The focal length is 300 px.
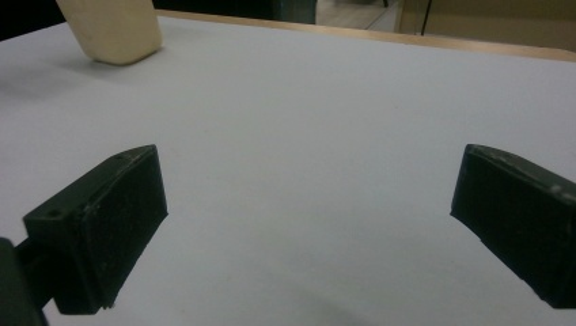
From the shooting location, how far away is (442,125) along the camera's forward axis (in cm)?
24.2

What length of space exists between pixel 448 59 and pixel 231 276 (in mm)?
336

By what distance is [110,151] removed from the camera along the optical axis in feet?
0.796

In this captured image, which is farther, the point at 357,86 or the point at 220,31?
the point at 220,31

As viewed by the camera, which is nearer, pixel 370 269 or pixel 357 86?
pixel 370 269

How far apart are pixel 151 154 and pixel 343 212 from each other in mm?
127

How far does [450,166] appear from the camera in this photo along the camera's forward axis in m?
0.205

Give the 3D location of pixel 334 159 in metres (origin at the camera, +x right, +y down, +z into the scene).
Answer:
(0.035, -0.002, 0.219)

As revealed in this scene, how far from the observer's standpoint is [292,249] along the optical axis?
0.540ft

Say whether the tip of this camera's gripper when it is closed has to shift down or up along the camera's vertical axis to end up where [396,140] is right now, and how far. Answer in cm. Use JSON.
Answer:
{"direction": "up", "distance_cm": 2.4}

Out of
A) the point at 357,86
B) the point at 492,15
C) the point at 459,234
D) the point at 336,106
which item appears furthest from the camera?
the point at 492,15

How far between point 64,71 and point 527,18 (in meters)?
1.635

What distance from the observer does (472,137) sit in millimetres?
227

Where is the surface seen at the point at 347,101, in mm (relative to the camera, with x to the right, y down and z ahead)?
(57, -58, 280)

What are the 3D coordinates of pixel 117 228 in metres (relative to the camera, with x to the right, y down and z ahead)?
(-0.039, 0.015, 0.067)

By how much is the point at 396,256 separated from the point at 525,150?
13.9 centimetres

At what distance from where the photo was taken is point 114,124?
275 mm

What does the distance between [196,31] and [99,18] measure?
158 millimetres

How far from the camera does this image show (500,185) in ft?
0.221

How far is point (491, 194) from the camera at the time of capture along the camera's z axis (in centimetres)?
7.0

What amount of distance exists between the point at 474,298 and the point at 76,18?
1.504ft

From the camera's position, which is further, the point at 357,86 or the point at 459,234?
the point at 357,86

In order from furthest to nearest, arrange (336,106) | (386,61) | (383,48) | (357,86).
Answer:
(383,48)
(386,61)
(357,86)
(336,106)

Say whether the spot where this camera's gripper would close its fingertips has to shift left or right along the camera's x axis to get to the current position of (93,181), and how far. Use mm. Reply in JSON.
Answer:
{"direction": "left", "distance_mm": 53}

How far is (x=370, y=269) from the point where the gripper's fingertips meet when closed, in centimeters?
7.1

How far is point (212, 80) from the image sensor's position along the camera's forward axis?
0.332 metres

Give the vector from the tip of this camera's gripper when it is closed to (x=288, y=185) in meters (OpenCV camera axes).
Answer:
(-0.008, 0.009, 0.090)
